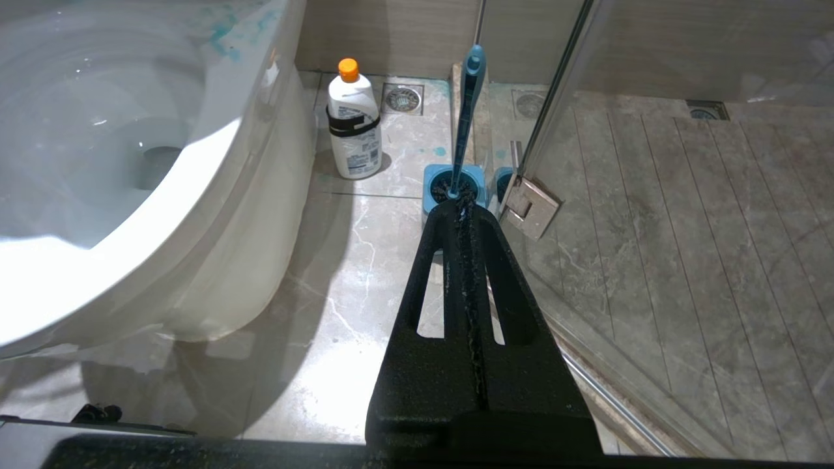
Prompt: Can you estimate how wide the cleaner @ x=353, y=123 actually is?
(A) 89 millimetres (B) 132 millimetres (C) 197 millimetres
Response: A

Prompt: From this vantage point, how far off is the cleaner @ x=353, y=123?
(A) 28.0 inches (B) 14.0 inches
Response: A

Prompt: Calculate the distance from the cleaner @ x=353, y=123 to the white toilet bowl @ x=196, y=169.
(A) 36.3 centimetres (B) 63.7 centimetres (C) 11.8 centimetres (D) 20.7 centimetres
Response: A

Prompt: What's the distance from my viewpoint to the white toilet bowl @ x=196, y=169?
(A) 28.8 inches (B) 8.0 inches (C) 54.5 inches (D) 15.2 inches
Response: D

